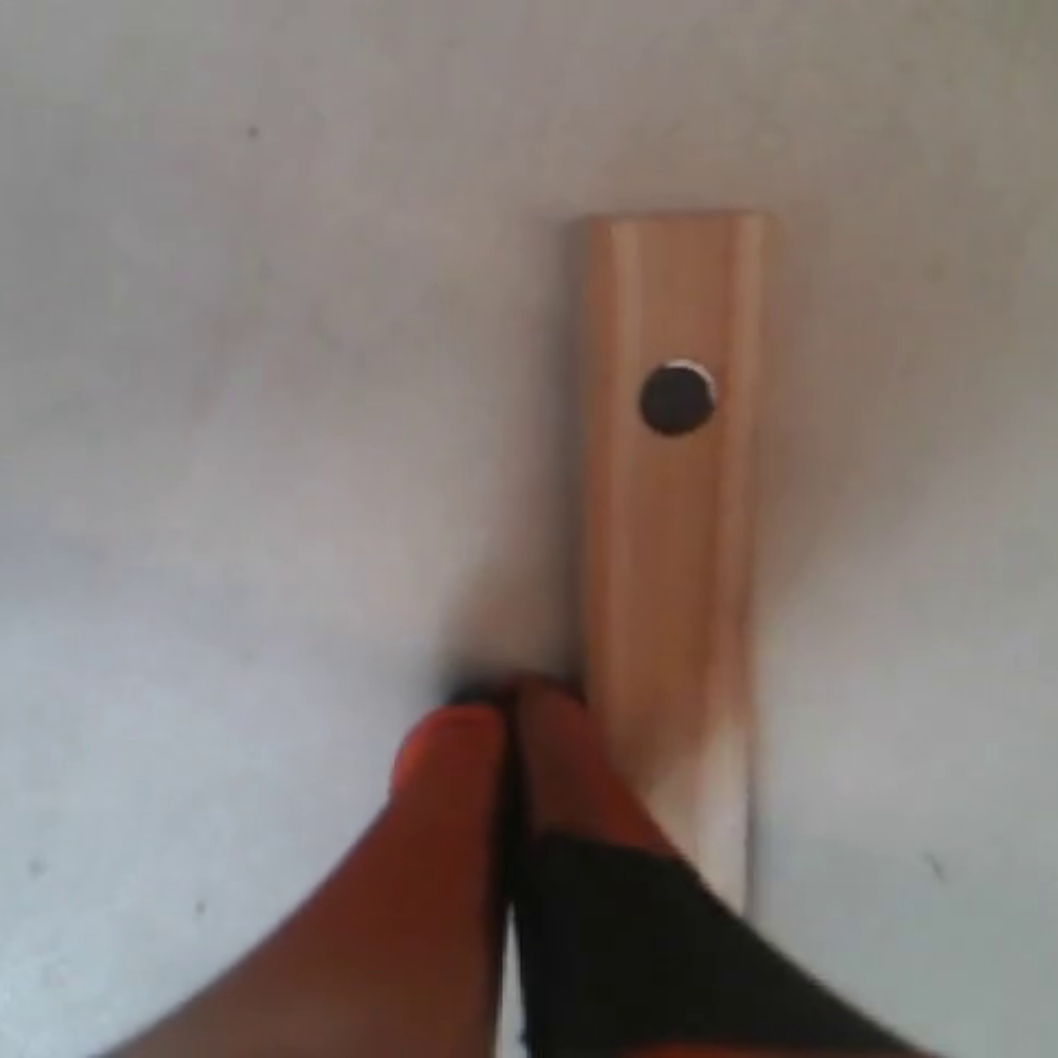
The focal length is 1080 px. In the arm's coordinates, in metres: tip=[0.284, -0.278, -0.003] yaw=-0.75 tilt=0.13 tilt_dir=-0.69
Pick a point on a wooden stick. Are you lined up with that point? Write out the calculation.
Wooden stick: at (673, 281)
Spot straight below the gripper: (521, 769)
Error right in the picture ≈ 0.012 m
Error up in the picture ≈ 0.055 m
Picture right, in the arm's axes = (cos(yaw), sin(yaw)) = (cos(-0.75), sin(-0.75)) = (0.732, -0.682)
Picture up, in the arm's axes = (-sin(yaw), cos(yaw)) = (0.682, 0.732)
Move = error right * picture right + error up * picture up = 0.012 * (0.732, -0.682) + 0.055 * (0.682, 0.732) = (0.046, 0.032) m
Goal = tip + move = (0.284, -0.278) + (0.046, 0.032) = (0.330, -0.246) m
Distance to move = sqrt(0.046^2 + 0.032^2) = 0.056 m
Lined up (within 0.02 m)? 0.056 >= 0.02, so no
